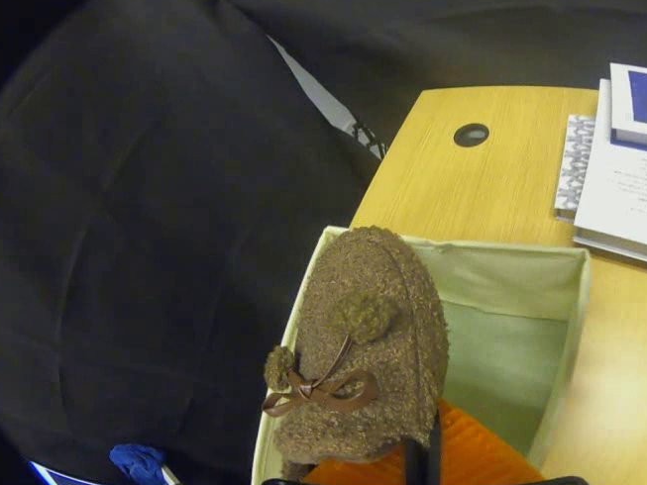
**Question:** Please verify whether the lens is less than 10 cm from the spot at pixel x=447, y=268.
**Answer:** No

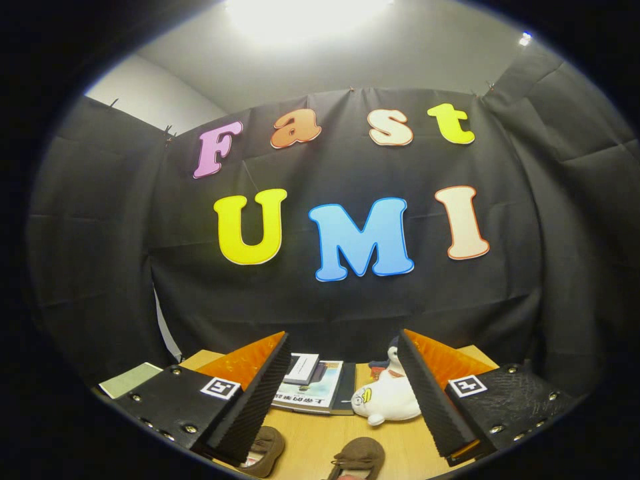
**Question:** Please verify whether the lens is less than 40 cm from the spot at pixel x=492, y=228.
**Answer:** No

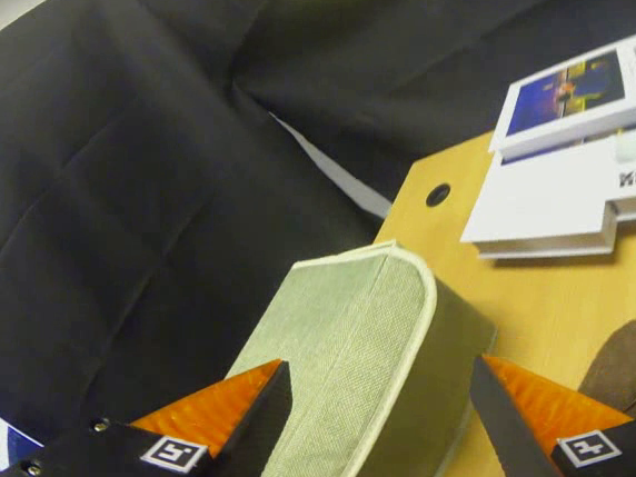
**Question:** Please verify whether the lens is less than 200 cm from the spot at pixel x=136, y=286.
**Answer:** Yes

